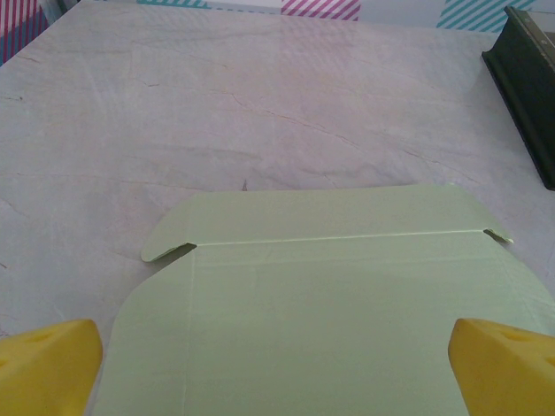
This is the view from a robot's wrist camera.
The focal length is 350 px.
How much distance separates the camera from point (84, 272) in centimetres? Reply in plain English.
Point (84, 272) has a depth from the camera of 17 cm.
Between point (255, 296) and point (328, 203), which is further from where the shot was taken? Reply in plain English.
Measured from the camera, the farther of point (328, 203) and point (255, 296) is point (328, 203).
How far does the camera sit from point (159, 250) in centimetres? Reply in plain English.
The camera is separated from point (159, 250) by 17 cm.
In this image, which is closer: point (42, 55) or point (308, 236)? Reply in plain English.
Between point (42, 55) and point (308, 236), the one more in the foreground is point (308, 236).
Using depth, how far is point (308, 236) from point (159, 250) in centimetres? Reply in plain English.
From point (308, 236) to point (159, 250) it is 7 cm.
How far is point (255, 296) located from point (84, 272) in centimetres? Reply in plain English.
Going straight from point (255, 296) to point (84, 272) covers 9 cm.
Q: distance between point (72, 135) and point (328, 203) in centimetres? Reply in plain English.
The Euclidean distance from point (72, 135) to point (328, 203) measures 18 cm.
